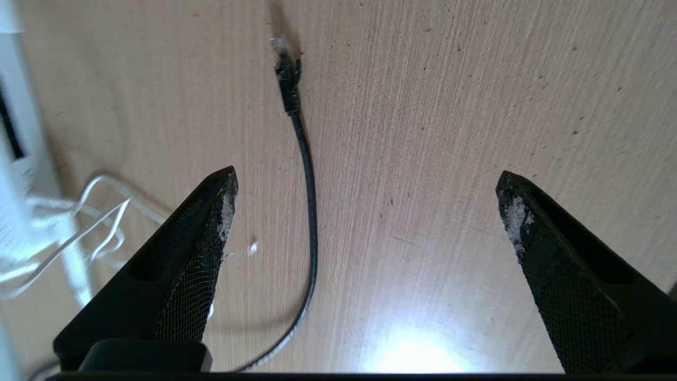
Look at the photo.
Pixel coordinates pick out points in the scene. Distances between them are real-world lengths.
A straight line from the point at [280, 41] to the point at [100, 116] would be 0.138 m long.
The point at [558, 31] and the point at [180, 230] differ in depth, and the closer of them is the point at [180, 230].
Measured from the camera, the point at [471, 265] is 0.241 m away.
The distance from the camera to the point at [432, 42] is 0.183 m.
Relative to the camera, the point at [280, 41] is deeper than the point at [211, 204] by 0.090 m.
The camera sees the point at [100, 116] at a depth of 0.231 m.
